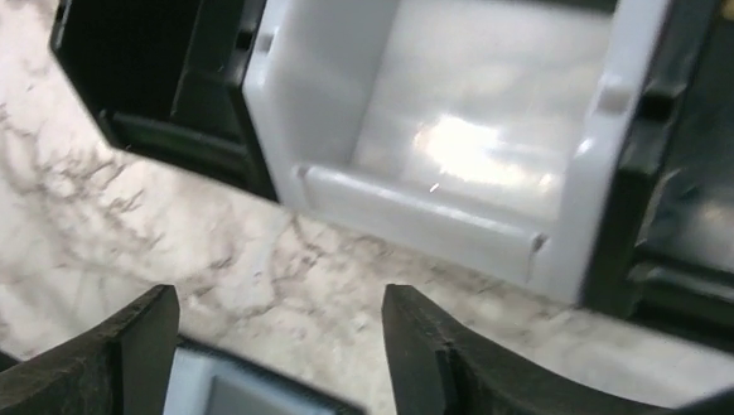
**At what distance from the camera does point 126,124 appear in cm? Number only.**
26.0

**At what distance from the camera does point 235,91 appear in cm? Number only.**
19.6

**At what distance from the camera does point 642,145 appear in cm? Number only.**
14.2

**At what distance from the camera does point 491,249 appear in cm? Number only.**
18.9

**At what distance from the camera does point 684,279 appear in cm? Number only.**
16.4

